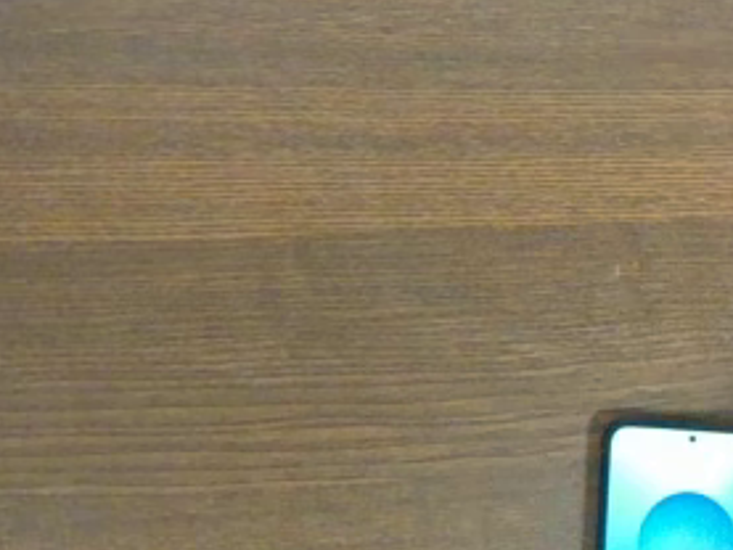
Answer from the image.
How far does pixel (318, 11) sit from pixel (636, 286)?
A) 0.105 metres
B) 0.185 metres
B
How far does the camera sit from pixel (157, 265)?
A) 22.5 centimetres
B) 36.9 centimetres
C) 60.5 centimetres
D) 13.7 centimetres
B
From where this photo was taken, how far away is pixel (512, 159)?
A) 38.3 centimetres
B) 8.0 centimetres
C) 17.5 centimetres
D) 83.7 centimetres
A
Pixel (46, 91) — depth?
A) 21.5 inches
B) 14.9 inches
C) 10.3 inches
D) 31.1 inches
B
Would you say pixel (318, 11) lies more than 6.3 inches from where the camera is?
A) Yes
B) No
A
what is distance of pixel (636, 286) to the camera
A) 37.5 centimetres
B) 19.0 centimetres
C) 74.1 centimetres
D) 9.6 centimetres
A
